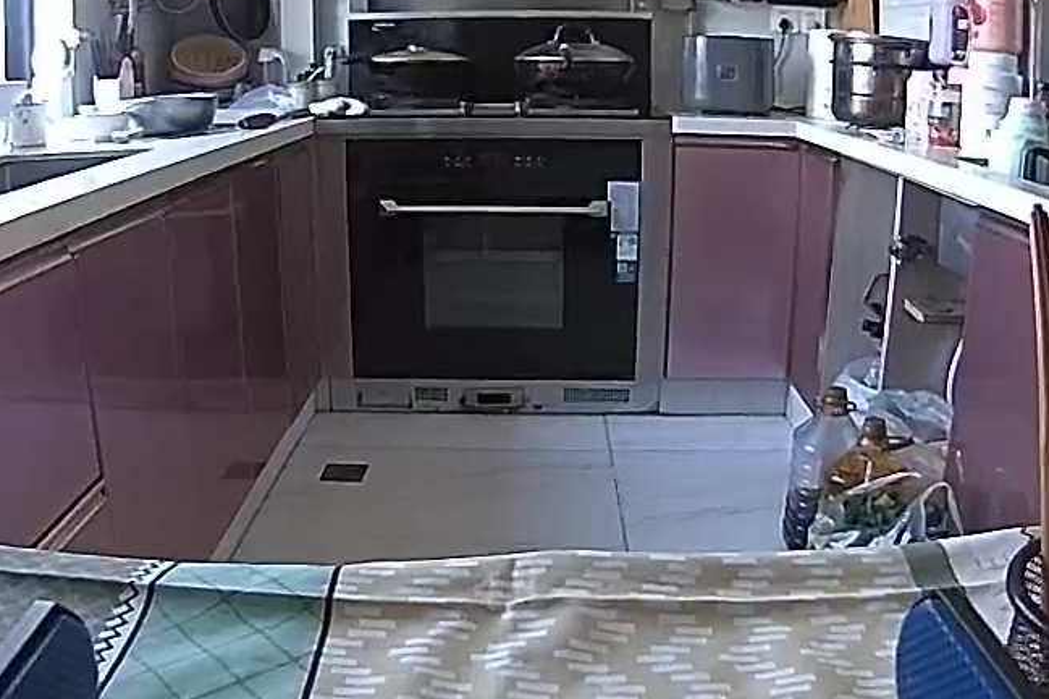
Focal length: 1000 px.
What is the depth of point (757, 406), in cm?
261.6
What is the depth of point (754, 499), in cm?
213.4
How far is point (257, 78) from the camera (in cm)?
277.0
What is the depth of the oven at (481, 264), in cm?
254.5
